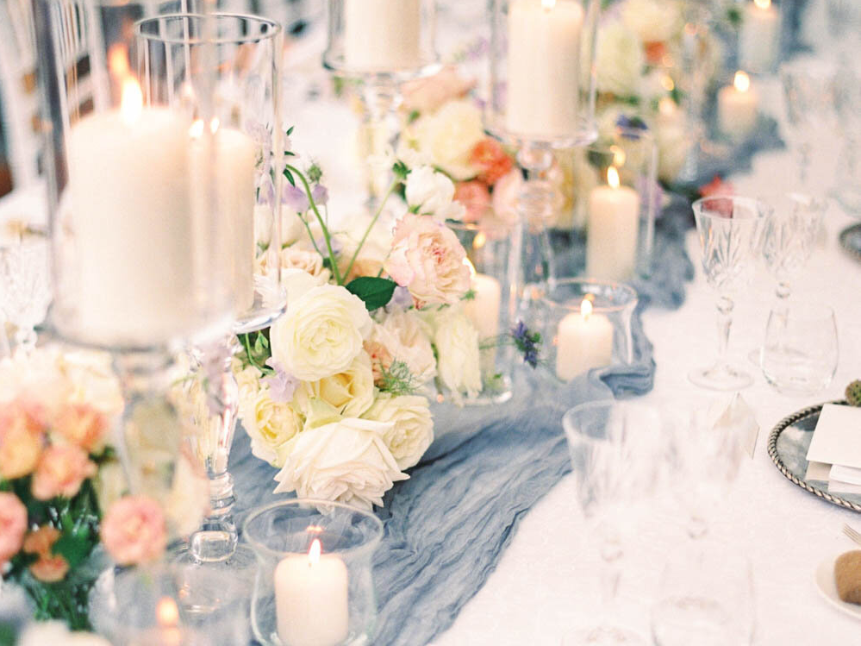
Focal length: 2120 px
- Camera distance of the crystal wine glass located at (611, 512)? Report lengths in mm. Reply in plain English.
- The range from the camera to the crystal wine glass located at (611, 512) is 1325 millimetres.
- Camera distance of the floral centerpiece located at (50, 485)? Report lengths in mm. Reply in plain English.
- The range from the camera to the floral centerpiece located at (50, 485) is 1239 millimetres.
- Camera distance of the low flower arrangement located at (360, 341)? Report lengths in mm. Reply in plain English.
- The range from the camera to the low flower arrangement located at (360, 341) is 1486 millimetres.
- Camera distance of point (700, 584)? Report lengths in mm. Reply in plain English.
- The range from the camera to point (700, 584) is 1399 millimetres.
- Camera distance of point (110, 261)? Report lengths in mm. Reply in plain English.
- The range from the camera to point (110, 261) is 1210 millimetres.
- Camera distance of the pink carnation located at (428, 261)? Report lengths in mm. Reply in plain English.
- The range from the camera to the pink carnation located at (428, 261) is 1554 millimetres.
